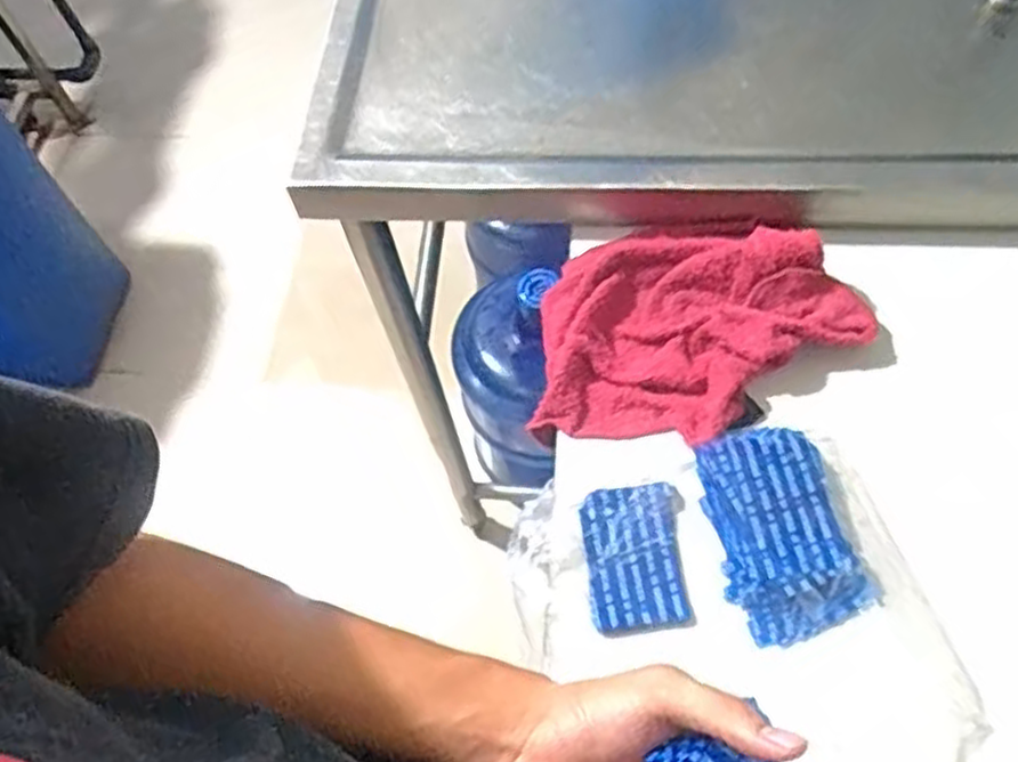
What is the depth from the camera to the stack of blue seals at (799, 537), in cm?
50.2
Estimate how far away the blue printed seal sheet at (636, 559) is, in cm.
50.6
